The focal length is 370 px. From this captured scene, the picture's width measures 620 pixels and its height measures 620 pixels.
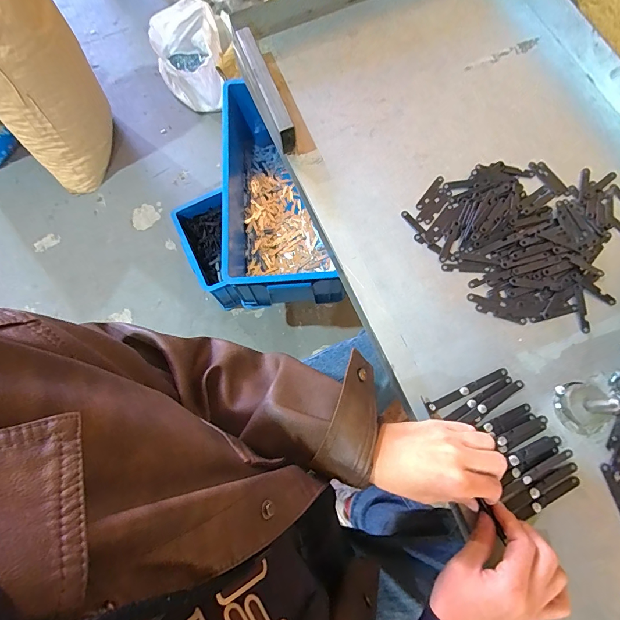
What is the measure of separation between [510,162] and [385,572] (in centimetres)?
55.2

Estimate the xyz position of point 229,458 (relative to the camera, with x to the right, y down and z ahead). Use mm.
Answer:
(-54, 100, 250)

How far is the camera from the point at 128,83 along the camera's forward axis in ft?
5.28

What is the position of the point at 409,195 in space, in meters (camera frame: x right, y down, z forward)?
(0.117, -0.135, 0.438)

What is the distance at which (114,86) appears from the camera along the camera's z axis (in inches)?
63.29

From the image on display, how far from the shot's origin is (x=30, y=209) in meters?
1.45

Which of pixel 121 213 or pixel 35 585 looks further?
pixel 121 213

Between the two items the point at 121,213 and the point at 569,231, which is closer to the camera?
the point at 569,231

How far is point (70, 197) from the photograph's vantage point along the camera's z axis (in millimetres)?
1379

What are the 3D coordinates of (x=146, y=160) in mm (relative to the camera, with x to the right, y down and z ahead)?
(-645, -592, 1472)

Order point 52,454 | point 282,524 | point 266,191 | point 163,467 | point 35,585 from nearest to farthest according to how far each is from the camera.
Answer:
point 35,585 < point 52,454 < point 163,467 < point 282,524 < point 266,191

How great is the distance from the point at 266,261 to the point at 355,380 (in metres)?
0.79

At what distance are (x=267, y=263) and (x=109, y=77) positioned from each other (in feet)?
4.14

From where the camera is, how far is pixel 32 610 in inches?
4.80

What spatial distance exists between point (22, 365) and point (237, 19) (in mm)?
526

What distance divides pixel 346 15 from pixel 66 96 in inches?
39.86

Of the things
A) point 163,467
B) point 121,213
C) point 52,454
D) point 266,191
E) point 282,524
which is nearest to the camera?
point 52,454

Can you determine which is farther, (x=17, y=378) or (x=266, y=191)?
(x=266, y=191)

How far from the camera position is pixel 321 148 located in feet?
1.52

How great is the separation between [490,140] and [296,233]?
0.69m

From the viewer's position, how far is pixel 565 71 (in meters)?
0.49

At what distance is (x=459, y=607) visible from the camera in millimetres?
280

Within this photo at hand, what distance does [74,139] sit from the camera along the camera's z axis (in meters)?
1.25
